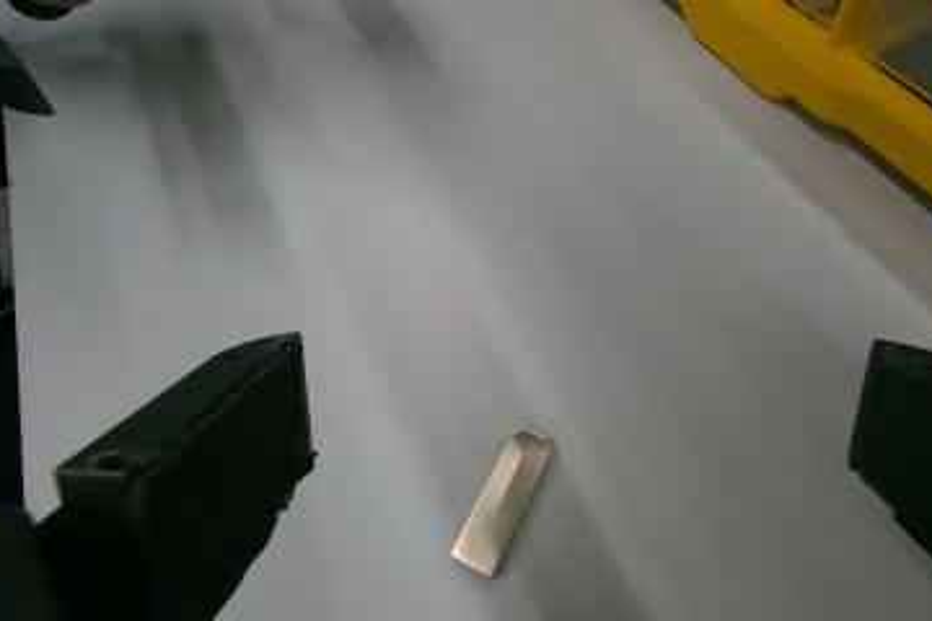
[request] How much is the width of the small silver USB stick? (in m)
[reply] approx. 0.013 m
[request] Let me know the depth of the small silver USB stick. (in m)
[reply] approx. 0.147 m
[request] How long is the small silver USB stick, as best you can tell? (in m)
[reply] approx. 0.037 m
